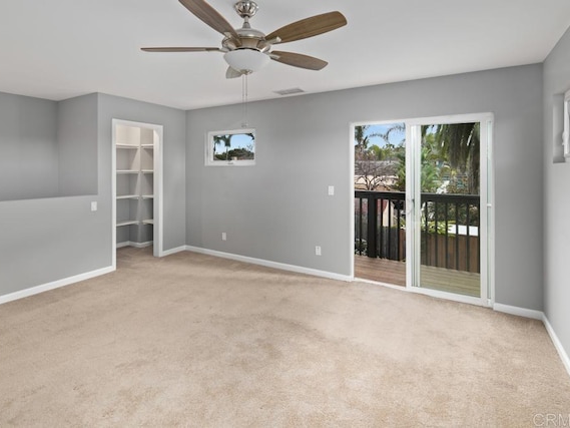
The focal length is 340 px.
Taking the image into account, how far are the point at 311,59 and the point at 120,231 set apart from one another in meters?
5.36

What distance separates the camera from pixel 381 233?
19.2 ft

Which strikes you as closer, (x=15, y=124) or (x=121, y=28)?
(x=121, y=28)

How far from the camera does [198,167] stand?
19.0ft

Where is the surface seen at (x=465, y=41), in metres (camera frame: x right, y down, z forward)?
(1.44, -1.38, 2.78)

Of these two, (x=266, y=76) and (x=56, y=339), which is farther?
(x=266, y=76)

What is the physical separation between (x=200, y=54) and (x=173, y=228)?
11.3 feet

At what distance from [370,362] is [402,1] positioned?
2.46 metres

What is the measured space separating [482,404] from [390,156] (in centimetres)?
425

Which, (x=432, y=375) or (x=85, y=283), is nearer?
(x=432, y=375)

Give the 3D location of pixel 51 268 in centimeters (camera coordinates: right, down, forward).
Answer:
(-284, 66, 405)

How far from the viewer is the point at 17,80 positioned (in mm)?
3857

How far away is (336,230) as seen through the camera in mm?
4506

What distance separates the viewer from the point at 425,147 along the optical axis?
154 inches

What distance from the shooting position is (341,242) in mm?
4477

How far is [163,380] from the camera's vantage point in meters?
2.27

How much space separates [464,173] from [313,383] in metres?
2.77

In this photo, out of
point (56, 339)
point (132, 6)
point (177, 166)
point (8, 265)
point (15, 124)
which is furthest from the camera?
point (177, 166)

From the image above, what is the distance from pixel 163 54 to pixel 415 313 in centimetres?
346

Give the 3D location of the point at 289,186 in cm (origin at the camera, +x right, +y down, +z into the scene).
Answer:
(5, -38, 485)

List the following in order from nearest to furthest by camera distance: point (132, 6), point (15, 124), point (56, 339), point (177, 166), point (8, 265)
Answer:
1. point (132, 6)
2. point (56, 339)
3. point (8, 265)
4. point (15, 124)
5. point (177, 166)

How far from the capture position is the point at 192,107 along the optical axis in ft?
18.3

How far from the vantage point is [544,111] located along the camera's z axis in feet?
10.5
